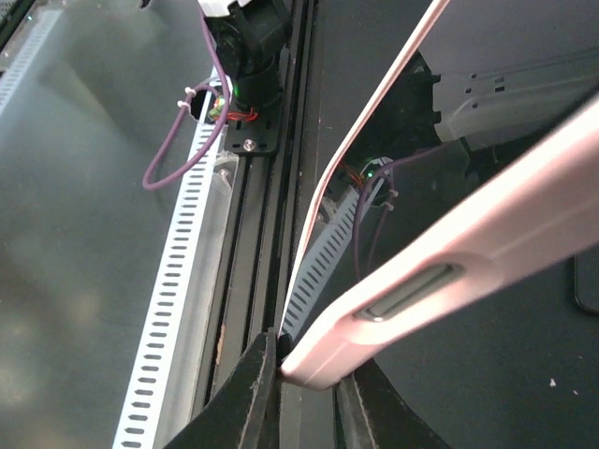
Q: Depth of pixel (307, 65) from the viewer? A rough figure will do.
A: ~22 inches
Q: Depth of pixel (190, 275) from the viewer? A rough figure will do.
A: ~16 inches
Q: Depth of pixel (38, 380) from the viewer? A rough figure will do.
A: ~15 inches
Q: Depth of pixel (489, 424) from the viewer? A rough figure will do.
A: ~12 inches
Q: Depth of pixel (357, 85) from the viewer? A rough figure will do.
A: ~20 inches
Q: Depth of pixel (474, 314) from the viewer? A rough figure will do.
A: ~14 inches
